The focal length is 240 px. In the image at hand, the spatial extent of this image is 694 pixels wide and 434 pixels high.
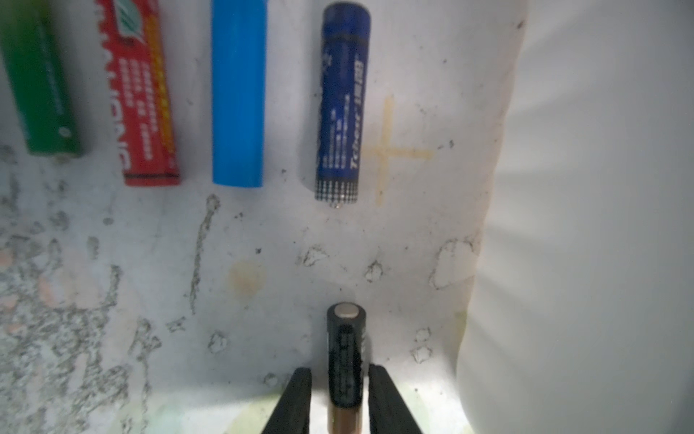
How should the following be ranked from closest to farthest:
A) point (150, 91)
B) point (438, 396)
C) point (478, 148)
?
point (150, 91)
point (478, 148)
point (438, 396)

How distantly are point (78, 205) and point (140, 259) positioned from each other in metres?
0.02

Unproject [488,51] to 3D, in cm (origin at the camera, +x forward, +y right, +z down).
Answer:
(7.6, 4.6, -5.2)

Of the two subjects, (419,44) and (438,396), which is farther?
(438,396)

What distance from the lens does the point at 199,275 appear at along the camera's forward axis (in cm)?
8.4

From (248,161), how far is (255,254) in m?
0.03

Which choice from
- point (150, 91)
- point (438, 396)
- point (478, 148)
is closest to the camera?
point (150, 91)

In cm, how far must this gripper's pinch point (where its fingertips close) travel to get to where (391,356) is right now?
2.1

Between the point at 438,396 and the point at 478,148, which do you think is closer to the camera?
the point at 478,148

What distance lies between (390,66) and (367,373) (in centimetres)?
10.3

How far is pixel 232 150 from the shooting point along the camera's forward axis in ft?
0.21

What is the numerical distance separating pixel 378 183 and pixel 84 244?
0.10m

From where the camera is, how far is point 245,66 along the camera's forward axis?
0.202 feet

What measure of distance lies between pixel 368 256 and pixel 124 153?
0.07 meters

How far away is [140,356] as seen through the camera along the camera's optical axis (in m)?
0.09

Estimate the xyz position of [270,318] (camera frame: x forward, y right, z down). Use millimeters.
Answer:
(90, -25, 31)

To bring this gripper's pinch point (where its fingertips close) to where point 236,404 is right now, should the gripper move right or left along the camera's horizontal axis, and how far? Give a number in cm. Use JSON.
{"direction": "left", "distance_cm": 4.1}

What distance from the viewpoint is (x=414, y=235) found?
3.44 inches

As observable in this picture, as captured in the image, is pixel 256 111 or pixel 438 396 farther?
pixel 438 396

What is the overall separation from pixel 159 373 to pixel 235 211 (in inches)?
2.57

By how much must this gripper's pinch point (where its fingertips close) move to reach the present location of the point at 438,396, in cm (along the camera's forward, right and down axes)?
(0.9, 4.2, 1.7)

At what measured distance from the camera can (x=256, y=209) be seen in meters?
0.08

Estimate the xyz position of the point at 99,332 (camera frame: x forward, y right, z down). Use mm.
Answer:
(85, -84, 34)

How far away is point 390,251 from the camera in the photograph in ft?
0.29

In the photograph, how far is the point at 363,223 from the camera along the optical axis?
0.09m

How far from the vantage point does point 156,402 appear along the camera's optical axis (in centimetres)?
9.3
